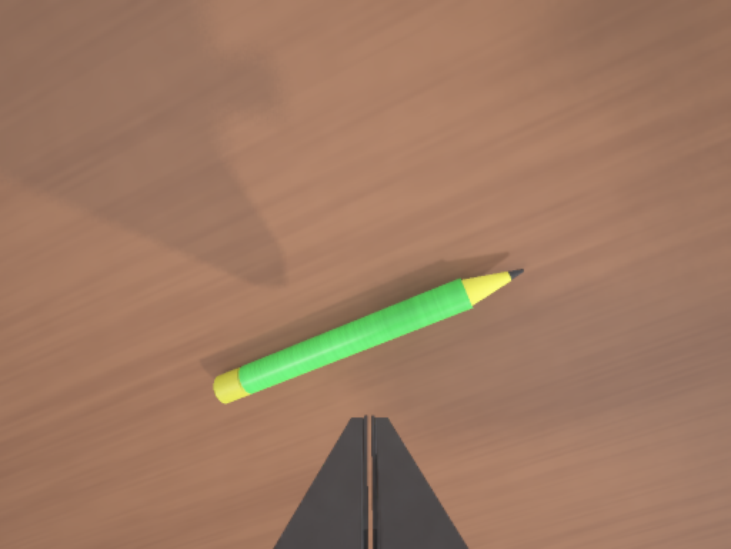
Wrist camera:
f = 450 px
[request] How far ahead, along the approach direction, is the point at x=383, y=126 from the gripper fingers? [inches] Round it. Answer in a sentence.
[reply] The forward offset of the point at x=383, y=126 from the gripper's fingertips along the approach axis is 2 inches.
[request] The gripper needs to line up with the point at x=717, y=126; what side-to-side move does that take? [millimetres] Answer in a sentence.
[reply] To be in line with the point at x=717, y=126, the fingertips should slide 109 millimetres right.
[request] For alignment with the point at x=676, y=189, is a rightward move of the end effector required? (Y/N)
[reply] Y
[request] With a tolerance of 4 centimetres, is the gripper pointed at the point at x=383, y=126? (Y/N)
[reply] N
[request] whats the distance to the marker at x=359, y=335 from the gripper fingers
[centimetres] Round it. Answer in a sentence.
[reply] The straight-line distance between the gripper tips and the marker at x=359, y=335 is 4 centimetres.
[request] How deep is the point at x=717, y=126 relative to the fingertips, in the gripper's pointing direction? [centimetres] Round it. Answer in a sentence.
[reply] Along where the gripper points, the separation between its tips and the point at x=717, y=126 is 5 centimetres.
